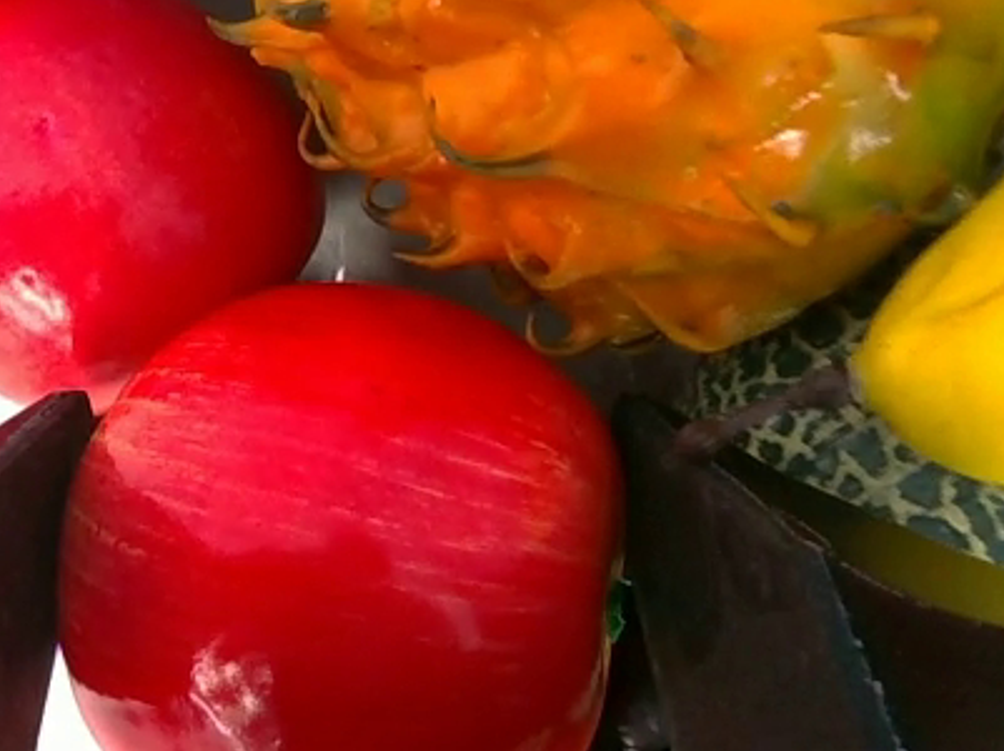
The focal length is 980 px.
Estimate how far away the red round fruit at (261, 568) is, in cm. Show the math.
Real size: about 6.3 cm
Endpoints: (64, 548), (602, 605)
Size in the image = sqrt((602 - 64)^2 + (605 - 548)^2) = 541 px
Depth = focal length * real size / size in the image = 980 * 6.3 / 541 = 11.4 cm
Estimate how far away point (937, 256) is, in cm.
10.1
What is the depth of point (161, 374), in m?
0.121
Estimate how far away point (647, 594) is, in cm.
11.4
